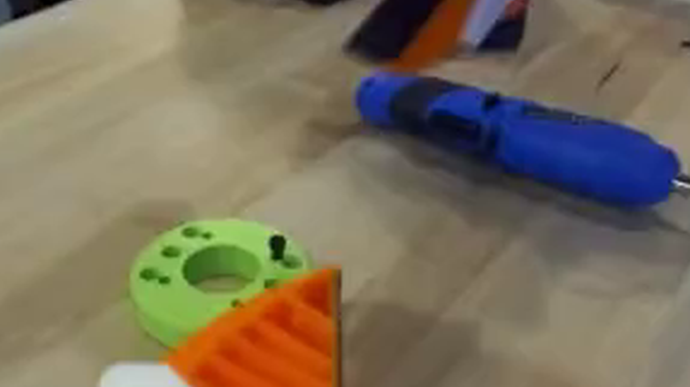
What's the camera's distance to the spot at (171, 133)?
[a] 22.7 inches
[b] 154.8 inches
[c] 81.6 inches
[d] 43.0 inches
a
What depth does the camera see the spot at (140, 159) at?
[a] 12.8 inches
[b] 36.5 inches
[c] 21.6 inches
c
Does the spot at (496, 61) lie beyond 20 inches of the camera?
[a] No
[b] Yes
b
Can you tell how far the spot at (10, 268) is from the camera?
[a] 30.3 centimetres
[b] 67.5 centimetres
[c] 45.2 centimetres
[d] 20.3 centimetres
c
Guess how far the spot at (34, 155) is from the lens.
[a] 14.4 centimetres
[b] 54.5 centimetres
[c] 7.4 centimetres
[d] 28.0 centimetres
b
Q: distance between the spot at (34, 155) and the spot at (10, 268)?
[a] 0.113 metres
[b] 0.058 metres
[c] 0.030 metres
a
